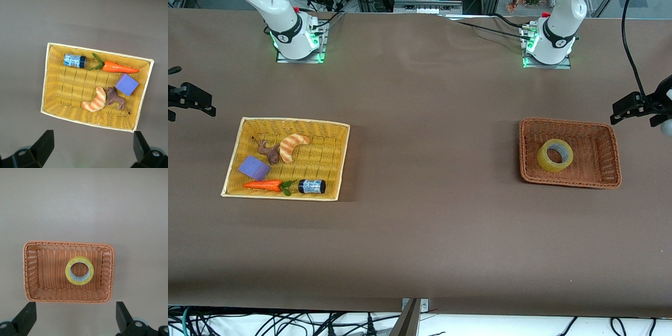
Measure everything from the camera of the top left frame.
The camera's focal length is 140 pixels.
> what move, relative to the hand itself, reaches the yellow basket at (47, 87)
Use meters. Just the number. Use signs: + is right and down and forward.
(-0.210, -0.002, +0.379)
